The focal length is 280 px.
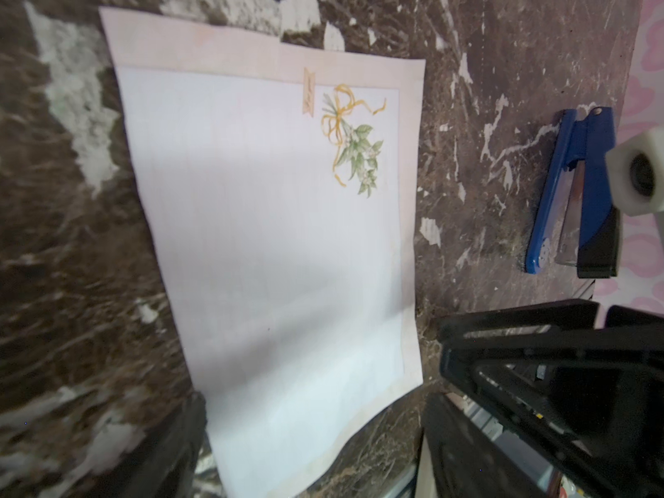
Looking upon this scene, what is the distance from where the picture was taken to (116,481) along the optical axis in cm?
5.7

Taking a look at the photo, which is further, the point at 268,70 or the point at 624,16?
the point at 624,16

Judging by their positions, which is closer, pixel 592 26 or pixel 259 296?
pixel 259 296

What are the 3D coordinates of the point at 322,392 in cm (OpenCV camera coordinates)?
(-0.5, 6.4, 13.4)

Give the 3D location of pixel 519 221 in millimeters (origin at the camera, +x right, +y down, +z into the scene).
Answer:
(167, -23, 262)

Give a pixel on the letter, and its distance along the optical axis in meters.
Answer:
(270, 237), 0.102 meters

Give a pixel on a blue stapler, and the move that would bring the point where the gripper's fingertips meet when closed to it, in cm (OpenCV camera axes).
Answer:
(572, 194), offset (23.2, -9.9, 18.5)

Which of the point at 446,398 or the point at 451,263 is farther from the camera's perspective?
the point at 451,263

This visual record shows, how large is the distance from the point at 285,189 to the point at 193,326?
54mm

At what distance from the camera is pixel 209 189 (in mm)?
85

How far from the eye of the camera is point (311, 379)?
127 mm

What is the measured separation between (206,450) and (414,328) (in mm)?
126

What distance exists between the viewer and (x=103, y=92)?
0.066 metres

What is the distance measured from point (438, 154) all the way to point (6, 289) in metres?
0.180

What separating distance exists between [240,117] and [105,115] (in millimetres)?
36

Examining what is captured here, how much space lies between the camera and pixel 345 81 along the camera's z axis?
4.43 inches

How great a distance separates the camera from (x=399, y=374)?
0.576ft

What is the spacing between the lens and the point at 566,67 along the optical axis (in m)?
0.273

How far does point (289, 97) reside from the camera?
0.098 m
